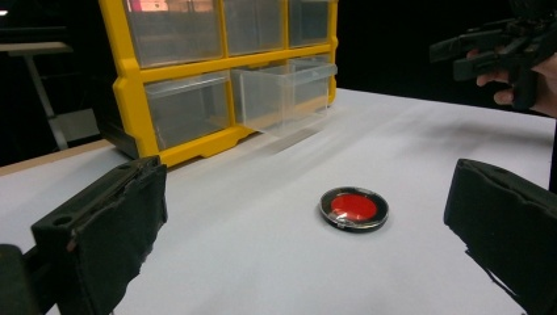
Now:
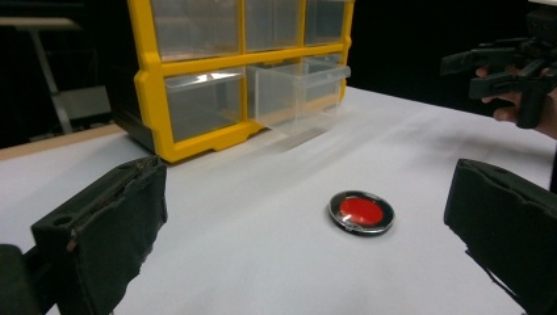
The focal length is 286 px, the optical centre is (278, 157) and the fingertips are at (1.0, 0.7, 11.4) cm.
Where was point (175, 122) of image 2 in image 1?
[160, 130]
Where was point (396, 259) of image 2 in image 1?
[391, 254]
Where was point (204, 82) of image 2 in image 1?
[187, 87]
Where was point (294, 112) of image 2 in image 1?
[282, 111]
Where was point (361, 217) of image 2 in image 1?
[354, 213]
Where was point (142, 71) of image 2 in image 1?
[120, 78]
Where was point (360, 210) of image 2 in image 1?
[353, 206]
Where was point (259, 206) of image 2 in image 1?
[248, 209]
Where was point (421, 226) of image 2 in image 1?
[417, 218]
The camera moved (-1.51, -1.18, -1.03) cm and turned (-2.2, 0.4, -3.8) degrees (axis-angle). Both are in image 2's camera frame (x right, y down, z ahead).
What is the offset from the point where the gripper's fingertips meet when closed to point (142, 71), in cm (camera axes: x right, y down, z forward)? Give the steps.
In image 1: (120, 78)
Lens distortion: small
With the camera's turn undone = (120, 78) rotated by (2.2, -0.4, 3.8) degrees = (121, 55)
Shift in x = 121 − 142 = -21 px
Pixels from centre = 121 − 278 = -157 px
Depth = (focal length × move right − pixels from centre × move ahead) / shift = (286 × (-1.51) − (-157) × (-1.03)) / (-21) = (-431.86 − 161.71) / (-21) = -593.57 / (-21) = 28.3 cm
Right of the camera ≈ -13.6 cm
Down from the camera ≈ -8.6 cm
From the fingertips = (right, down, depth) − fingertips = (-13.6, -8.6, 28.3) − (1.0, 0.7, 11.4) = (-14.6, -9.3, 16.9) cm
Between the fingers? no
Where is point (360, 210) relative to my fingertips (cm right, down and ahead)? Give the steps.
In image 1: (353, 206)
Lens distortion: small
With the camera's turn undone = (353, 206) rotated by (2.2, -0.4, 3.8) degrees = (347, 199)
Shift in x = 347 − 360 = -13 px
Pixels from centre = 347 − 278 = 69 px
Depth = (focal length × move right − pixels from centre × move ahead) / shift = (286 × (-1.51) − 69 × (-1.03)) / (-13) = (-431.86 − (-71.07)) / (-13) = -360.79 / (-13) = 27.8 cm
Right of the camera = (x − centre x) × depth / focal length = (360 − 278) × 27.8 / 286 = 8.0 cm
Down from the camera = (y − centre y) × depth / focal length = (210 − 157) × 27.8 / 286 = 5.2 cm
From the fingertips = (right, down, depth) − fingertips = (8.0, 5.2, 27.8) − (1.0, 0.7, 11.4) = (7.0, 4.5, 16.4) cm
Between the fingers? no
